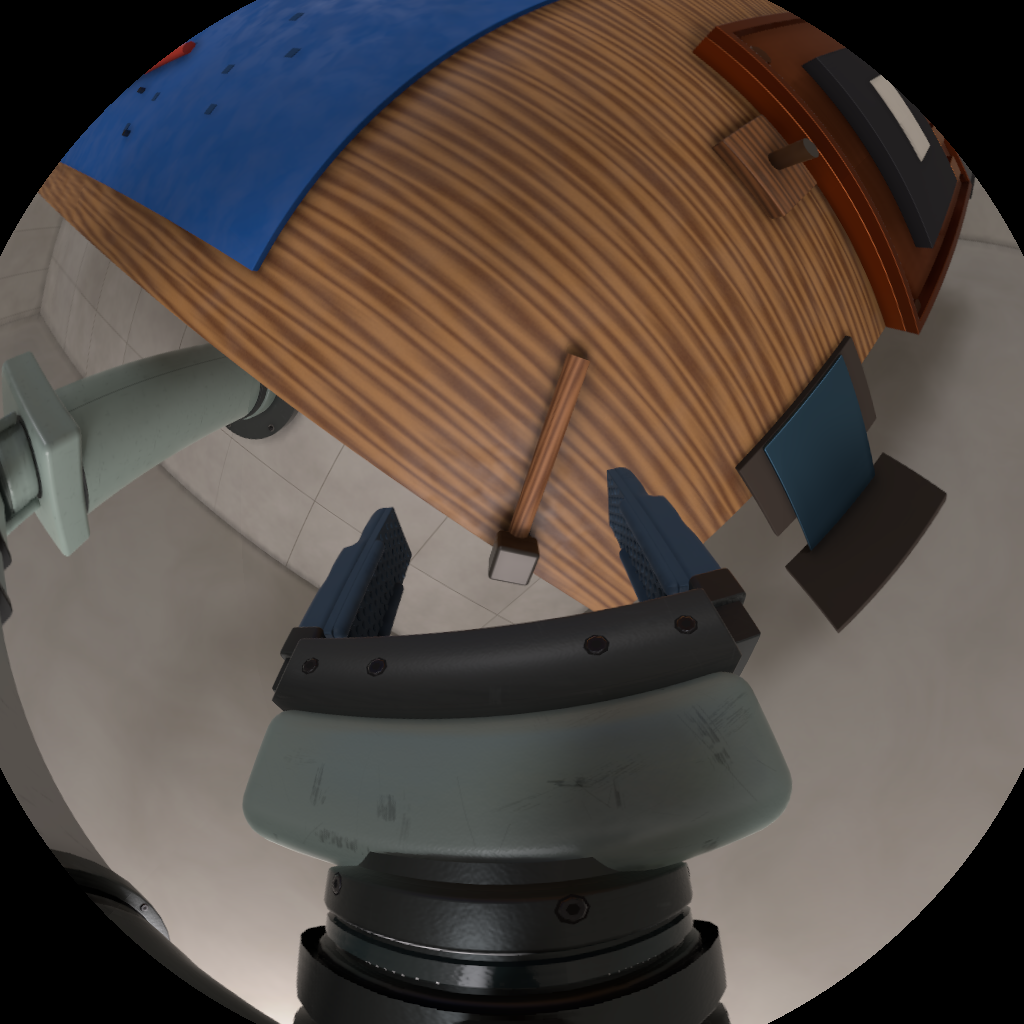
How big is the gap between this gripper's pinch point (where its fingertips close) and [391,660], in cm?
9.8

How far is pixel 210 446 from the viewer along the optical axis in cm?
102.4

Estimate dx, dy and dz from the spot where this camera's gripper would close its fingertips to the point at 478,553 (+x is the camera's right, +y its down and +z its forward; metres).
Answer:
(-0.124, 0.157, 1.150)

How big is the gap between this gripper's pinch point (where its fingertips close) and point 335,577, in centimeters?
7.6

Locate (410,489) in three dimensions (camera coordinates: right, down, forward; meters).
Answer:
(-0.106, -0.023, 0.349)

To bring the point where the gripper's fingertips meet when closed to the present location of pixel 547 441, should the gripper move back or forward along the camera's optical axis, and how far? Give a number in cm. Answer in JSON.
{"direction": "forward", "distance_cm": 15.4}

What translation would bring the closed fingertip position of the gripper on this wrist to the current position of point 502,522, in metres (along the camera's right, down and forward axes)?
(-0.006, 0.010, 0.219)

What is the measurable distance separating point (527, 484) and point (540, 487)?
1.3 centimetres

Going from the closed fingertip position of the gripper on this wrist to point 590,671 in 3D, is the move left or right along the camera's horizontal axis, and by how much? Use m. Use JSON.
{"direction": "right", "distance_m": 0.018}

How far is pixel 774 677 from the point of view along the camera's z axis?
65.5cm

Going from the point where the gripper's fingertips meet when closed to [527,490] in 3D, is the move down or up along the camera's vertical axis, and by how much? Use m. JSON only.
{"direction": "up", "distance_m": 0.022}

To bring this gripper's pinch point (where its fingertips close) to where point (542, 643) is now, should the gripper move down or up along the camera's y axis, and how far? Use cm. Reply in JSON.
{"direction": "down", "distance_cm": 2.3}

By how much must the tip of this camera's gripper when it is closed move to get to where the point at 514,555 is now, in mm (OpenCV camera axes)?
(7, 42, 185)

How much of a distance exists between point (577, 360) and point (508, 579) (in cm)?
22.3

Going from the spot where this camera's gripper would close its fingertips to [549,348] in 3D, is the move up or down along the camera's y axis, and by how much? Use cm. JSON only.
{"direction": "up", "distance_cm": 14.7}

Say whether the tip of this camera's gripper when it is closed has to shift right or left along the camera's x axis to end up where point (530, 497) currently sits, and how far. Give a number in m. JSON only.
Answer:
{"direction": "right", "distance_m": 0.022}

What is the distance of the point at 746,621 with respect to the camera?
0.209 ft

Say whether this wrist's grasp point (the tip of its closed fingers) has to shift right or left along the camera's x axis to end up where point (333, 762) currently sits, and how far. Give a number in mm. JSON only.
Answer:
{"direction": "left", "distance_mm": 26}

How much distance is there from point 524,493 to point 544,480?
0.95 inches

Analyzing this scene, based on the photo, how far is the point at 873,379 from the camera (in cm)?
70.3
